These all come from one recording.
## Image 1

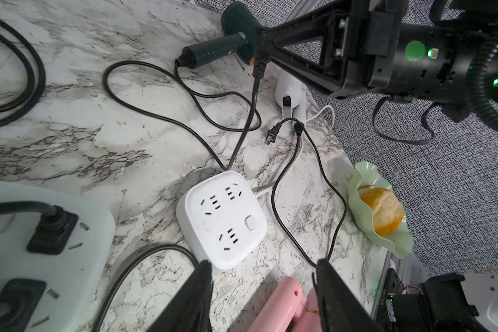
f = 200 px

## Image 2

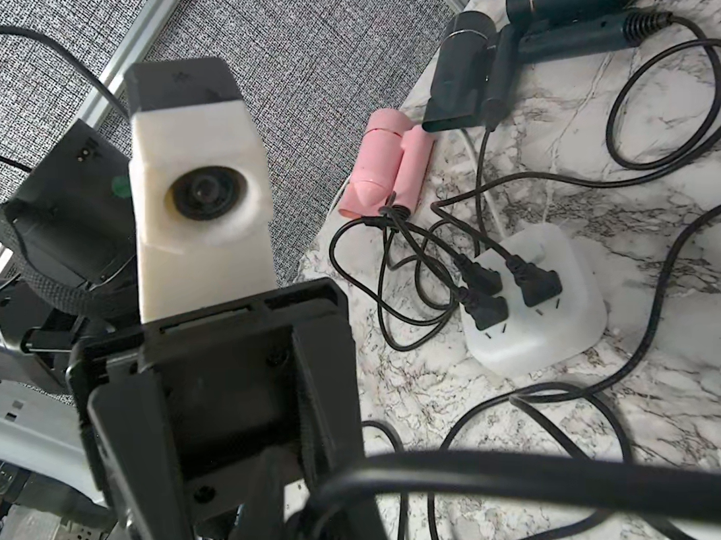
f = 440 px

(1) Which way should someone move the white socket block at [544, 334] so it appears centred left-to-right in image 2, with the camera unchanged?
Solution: left
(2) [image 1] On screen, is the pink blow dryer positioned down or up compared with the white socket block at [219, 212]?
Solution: down
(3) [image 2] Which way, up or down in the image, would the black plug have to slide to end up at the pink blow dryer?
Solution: up
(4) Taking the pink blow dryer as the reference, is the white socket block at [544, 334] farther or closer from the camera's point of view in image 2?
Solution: closer
